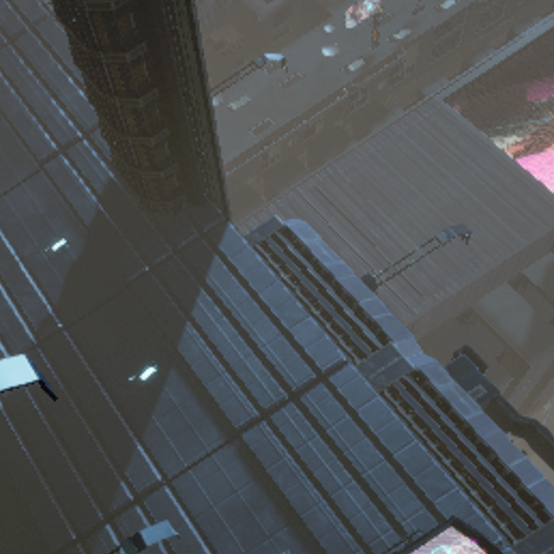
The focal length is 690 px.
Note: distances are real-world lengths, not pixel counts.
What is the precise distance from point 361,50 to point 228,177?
33.7 feet

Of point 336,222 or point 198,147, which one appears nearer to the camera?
point 198,147

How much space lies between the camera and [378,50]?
4302cm

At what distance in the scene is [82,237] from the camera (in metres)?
22.3

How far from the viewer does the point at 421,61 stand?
45144 mm

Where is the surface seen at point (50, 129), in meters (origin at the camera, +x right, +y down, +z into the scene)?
(-7.97, -4.97, 24.58)

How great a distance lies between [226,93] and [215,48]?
18.7ft

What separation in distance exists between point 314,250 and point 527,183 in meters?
17.3

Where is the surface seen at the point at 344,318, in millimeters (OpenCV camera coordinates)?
(1822, 1363, 20742)

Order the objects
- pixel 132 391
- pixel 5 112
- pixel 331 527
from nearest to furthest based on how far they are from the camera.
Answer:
pixel 331 527, pixel 132 391, pixel 5 112

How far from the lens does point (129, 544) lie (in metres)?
12.4

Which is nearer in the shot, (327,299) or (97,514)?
(97,514)

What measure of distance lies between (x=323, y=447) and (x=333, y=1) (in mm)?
33839

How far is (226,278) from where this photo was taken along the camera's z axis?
2092cm

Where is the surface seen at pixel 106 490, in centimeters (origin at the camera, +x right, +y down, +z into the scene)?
(-458, 576, 1752)

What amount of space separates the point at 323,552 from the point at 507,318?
21.6m

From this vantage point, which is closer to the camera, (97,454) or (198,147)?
(97,454)

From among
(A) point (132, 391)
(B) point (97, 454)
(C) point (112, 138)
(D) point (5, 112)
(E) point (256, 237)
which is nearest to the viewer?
(B) point (97, 454)

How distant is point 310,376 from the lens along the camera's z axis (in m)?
19.1

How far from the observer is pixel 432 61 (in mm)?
46132

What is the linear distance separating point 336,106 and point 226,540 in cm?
2961

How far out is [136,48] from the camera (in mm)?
17057

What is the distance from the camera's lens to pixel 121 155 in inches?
821
